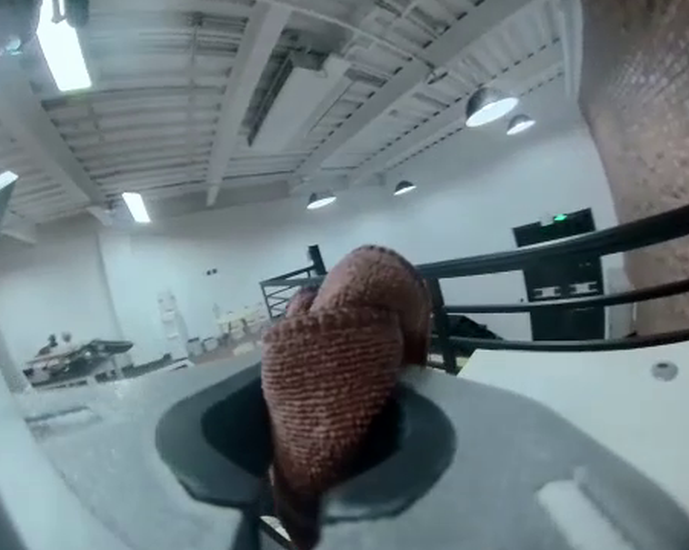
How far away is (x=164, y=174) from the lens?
2691 mm

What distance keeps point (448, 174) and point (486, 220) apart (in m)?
1.453

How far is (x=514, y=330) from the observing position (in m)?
5.147

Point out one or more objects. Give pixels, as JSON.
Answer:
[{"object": "cloth", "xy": [333, 390]}]

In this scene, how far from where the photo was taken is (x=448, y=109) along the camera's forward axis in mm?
3405

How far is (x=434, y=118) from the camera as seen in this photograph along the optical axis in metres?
3.664

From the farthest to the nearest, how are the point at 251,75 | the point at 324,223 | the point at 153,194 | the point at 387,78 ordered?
the point at 324,223 → the point at 153,194 → the point at 387,78 → the point at 251,75

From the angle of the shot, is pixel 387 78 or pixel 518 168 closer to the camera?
pixel 387 78

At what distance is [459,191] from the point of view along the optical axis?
527.9 cm

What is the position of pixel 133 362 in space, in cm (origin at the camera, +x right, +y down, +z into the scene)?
(-371.9, 179.1, 319.0)

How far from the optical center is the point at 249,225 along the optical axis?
4.424m

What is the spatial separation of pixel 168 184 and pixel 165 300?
6.841 feet

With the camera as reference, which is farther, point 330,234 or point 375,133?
point 330,234

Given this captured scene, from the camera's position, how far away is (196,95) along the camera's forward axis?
4.996 ft

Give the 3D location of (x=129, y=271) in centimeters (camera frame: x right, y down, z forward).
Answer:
(-375.5, 8.8, 309.9)

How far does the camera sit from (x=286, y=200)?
15.894ft

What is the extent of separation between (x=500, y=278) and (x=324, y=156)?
189.87 inches

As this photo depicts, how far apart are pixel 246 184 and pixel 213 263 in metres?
1.758
